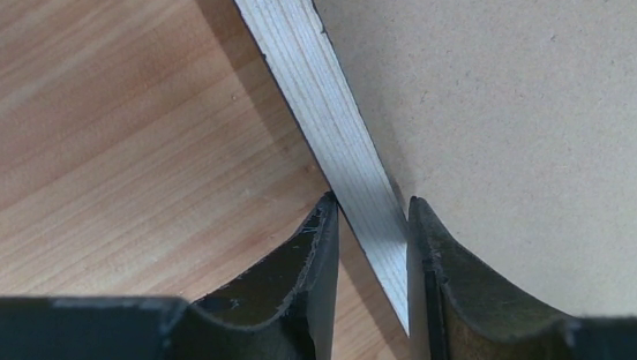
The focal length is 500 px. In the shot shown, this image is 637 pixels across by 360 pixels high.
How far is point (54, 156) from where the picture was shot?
13.2 cm

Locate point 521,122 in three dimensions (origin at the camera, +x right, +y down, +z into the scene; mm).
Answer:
(68, -19, 159)

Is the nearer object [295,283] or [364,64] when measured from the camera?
[295,283]

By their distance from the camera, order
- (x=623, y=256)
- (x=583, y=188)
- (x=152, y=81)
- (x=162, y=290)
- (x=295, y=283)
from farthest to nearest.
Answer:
(x=623, y=256) > (x=583, y=188) > (x=162, y=290) > (x=152, y=81) > (x=295, y=283)

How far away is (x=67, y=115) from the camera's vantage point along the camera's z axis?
0.128 m

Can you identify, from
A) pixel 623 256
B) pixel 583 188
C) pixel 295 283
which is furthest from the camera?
pixel 623 256

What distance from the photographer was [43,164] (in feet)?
0.434

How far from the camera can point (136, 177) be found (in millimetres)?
140

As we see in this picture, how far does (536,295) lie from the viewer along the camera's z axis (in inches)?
7.90

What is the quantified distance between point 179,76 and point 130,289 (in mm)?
67

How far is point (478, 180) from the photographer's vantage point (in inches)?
6.52

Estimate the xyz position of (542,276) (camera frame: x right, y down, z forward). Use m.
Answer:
(0.092, 0.039, 0.196)

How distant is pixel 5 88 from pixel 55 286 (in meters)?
0.058

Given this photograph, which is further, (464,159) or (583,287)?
(583,287)

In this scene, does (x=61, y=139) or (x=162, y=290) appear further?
(x=162, y=290)

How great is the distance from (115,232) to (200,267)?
0.087 feet

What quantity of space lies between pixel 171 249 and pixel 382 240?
2.49 inches

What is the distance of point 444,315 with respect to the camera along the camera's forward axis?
0.071 metres

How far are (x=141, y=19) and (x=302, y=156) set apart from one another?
0.185 ft

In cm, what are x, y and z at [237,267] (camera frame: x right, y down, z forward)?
(-2.5, 2.7, 16.2)

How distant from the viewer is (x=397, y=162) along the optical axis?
0.508 feet

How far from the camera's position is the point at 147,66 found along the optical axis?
0.127 m

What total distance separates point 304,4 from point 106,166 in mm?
67
